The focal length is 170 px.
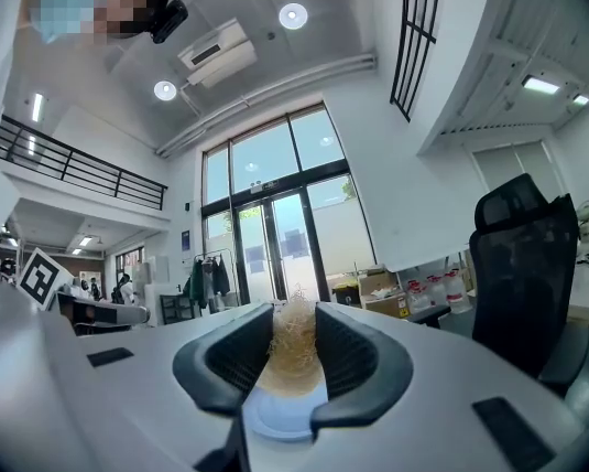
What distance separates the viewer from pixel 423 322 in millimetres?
543

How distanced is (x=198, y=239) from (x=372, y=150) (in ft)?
13.01

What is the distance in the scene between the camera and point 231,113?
3147 mm

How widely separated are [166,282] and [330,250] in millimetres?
3875

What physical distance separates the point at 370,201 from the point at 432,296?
157.7 cm

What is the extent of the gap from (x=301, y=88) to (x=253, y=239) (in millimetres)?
3541

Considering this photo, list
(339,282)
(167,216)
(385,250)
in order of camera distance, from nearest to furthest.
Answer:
(385,250) → (339,282) → (167,216)

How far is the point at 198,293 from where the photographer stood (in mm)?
2860

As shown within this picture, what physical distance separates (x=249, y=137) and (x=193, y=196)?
200.4cm

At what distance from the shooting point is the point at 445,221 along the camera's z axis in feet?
6.59

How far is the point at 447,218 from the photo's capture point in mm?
1998

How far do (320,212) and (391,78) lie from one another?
9.895 feet

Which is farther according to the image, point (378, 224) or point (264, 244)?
point (264, 244)

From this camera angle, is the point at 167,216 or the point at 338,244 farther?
the point at 167,216

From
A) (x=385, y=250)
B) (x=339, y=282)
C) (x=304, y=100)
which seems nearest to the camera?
(x=385, y=250)

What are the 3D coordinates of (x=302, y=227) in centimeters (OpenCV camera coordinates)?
(13.9, -14.8, 299.2)

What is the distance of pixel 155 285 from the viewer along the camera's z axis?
3.05m

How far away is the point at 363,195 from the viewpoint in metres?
2.48

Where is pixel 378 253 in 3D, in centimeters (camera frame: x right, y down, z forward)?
(124.4, 26.9, 233.0)

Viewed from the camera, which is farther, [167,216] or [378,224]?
[167,216]

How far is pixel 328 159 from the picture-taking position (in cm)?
298.4

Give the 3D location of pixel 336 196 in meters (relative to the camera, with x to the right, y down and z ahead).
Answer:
(0.760, -0.702, 2.895)

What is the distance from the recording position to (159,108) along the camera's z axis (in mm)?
2974
